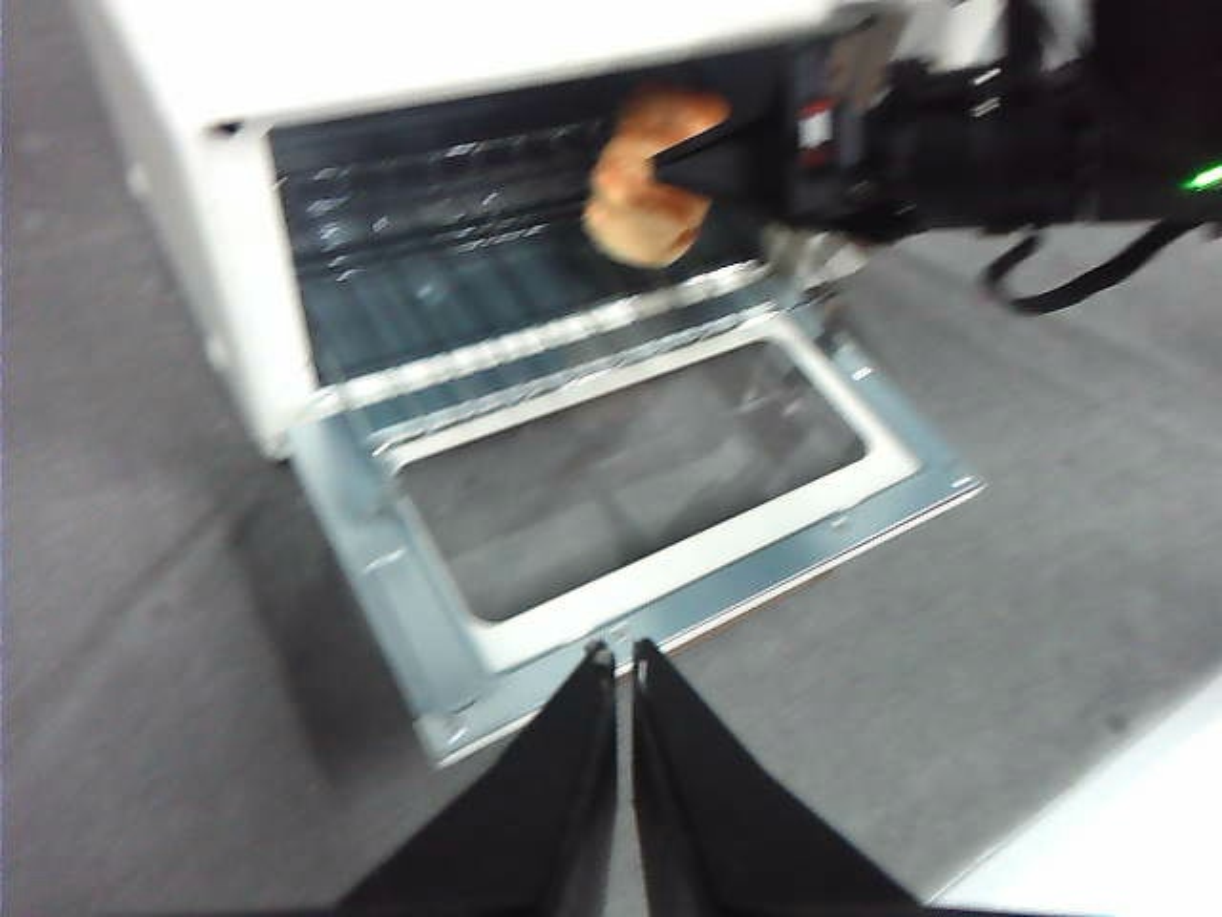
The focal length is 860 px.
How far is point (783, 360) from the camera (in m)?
0.510
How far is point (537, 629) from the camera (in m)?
0.346
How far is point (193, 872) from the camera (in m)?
0.312
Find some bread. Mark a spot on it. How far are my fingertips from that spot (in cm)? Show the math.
Where the fingertips would meet: pixel (632, 667), depth ≈ 12.3 cm
Bread: pixel (642, 220), depth ≈ 40.0 cm
Ahead = object depth - fingertip depth = 40.0 - 12.3 = 27.7 cm
Right of the fingertips ≈ 0.7 cm
Down from the fingertips ≈ -14.0 cm
Total distance = sqrt(ahead^2 + right^2 + down^2) = sqrt(27.7^2 + 0.7^2 + (-14.0)^2) = 31.0 cm
